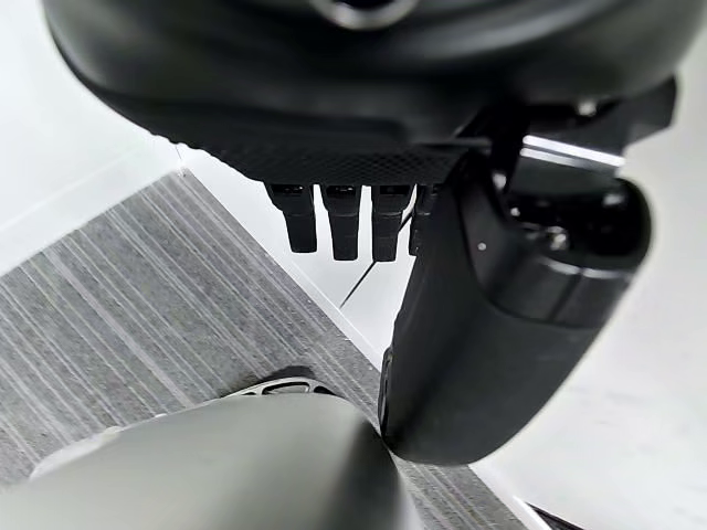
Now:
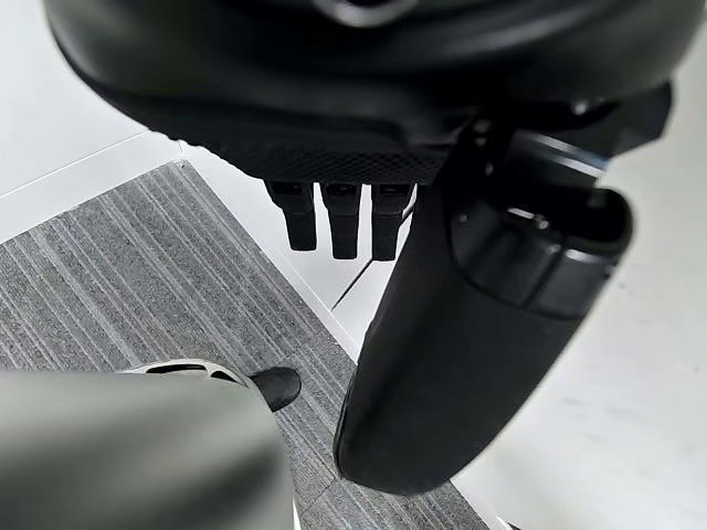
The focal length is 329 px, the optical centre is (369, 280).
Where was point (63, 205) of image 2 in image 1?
[73, 223]
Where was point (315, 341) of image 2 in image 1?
[326, 338]
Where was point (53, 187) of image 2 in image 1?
[62, 207]
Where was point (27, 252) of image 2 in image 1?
[43, 272]
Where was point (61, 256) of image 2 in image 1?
[76, 273]
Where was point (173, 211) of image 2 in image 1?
[179, 220]
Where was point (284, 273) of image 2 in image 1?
[291, 274]
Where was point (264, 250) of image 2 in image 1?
[270, 253]
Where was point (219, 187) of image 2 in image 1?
[221, 194]
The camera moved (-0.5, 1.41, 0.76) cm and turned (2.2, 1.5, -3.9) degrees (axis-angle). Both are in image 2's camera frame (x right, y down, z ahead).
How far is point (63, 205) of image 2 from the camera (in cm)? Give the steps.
Same point in image 1: (73, 223)
Lens distortion: small
With the camera's turn undone = (73, 223) rotated by (-2.2, -1.5, 3.9) degrees = (64, 214)
Shift in y = 214 - 205 = 9 px, too small to triangulate
Estimated depth ≈ 53.5 cm
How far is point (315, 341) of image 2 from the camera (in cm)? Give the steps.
Same point in image 1: (326, 338)
Lens distortion: small
With the camera's turn undone = (326, 338) rotated by (-2.2, -1.5, 3.9) degrees = (313, 348)
Shift in y = 348 - 341 = 7 px, too small to triangulate
Estimated depth ≈ 59.8 cm
